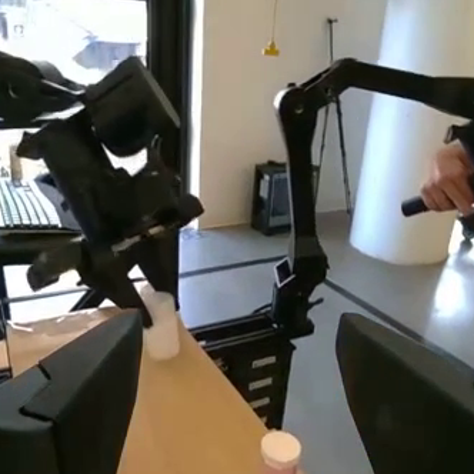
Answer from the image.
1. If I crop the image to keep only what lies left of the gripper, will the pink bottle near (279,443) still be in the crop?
no
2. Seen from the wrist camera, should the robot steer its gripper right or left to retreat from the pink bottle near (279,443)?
left
